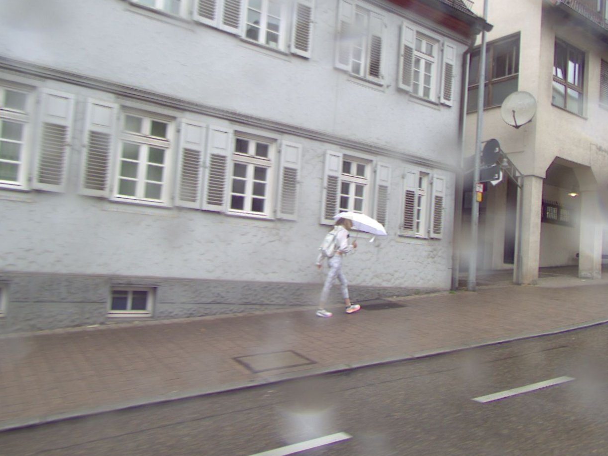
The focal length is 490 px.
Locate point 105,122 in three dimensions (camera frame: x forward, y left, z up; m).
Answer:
(7.05, 2.94, 1.50)

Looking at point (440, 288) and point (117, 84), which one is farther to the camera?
point (440, 288)

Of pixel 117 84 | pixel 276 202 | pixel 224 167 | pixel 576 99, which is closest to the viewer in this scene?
pixel 117 84

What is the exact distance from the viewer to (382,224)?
10.3 m

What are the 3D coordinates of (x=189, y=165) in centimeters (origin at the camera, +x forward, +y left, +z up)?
(783, 187, 98)

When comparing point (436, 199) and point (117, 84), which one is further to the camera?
point (436, 199)

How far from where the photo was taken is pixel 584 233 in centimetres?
1576

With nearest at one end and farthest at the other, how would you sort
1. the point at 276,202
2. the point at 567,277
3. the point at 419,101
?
the point at 276,202, the point at 419,101, the point at 567,277

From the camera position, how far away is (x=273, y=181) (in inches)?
348

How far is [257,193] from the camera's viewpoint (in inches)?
345

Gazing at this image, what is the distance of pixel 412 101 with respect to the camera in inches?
422

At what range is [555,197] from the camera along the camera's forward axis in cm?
2025

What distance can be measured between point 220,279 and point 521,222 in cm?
918

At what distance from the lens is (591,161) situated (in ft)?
50.9

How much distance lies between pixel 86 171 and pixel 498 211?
49.0 feet

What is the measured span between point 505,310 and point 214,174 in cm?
564

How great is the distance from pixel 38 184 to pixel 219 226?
9.29 feet

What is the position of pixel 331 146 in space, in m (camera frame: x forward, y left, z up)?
(9.54, -0.52, 1.53)

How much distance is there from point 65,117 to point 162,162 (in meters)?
1.59

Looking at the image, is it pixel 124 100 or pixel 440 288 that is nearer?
pixel 124 100

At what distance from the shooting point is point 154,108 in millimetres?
7574

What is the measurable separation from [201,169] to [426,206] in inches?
217

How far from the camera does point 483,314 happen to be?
8643mm
